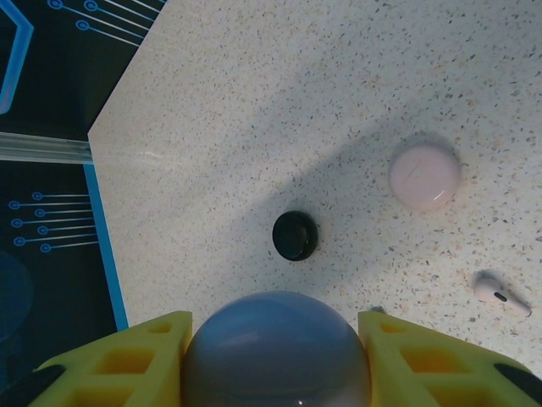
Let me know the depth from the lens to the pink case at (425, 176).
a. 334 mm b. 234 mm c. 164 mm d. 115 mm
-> b
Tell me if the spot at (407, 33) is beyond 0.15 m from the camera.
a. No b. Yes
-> b
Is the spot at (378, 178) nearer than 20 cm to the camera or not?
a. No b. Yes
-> a
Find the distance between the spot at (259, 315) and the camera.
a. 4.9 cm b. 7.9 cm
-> b
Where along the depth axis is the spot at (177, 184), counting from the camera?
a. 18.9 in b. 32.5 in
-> a
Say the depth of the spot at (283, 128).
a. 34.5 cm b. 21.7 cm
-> a
